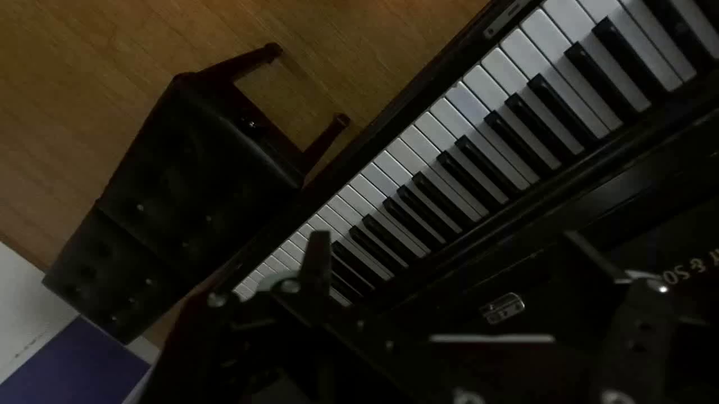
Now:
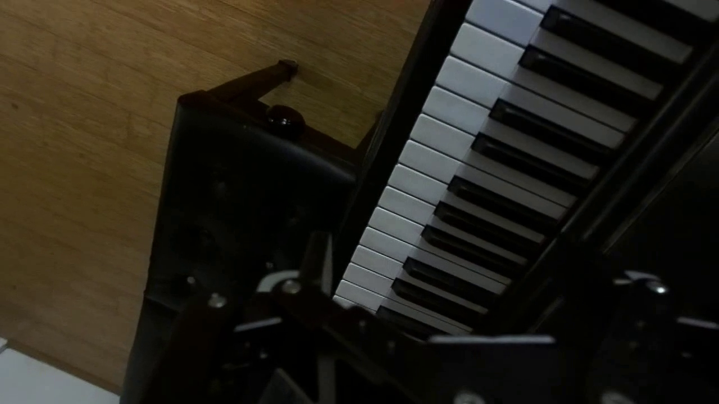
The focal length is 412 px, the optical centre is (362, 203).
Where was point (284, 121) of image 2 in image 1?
[252, 123]
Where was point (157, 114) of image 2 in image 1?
[142, 38]
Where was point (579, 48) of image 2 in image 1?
[411, 208]
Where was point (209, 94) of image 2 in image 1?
[200, 77]
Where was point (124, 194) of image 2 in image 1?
[88, 94]
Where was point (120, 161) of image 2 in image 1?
[93, 65]
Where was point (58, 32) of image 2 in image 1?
out of view
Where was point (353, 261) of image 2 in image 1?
[265, 262]
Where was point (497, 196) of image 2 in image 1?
[355, 258]
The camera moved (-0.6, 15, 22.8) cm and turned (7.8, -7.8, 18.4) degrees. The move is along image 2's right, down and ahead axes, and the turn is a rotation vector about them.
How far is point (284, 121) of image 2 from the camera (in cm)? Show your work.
In image 1: (252, 123)
Lens distortion: small
Corrected for the turn = (252, 123) rotated by (-7.8, 7.8, -18.4) degrees = (300, 209)
Parallax in y = 209 - 121 = 88 px
Pixels from centre = 209 - 203 = 6 px
Depth = (focal length * move down - pixels from centre * move ahead) / parallax = (412 * 15 - 6 * 22.8) / 88 = (6180 - 136.8) / 88 = 6043.2 / 88 = 68.7 cm
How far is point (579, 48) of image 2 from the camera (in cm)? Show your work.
In image 1: (411, 208)
Lens distortion: small
Corrected for the turn = (411, 208) rotated by (-7.8, 7.8, -18.4) degrees = (477, 239)
Parallax in y = 239 - 48 = 191 px
Pixels from centre = 239 - 203 = 36 px
Depth = (focal length * move down - pixels from centre * move ahead) / parallax = (412 * 15 - 36 * 22.8) / 191 = (6180 - 820.8) / 191 = 5359.2 / 191 = 28.1 cm
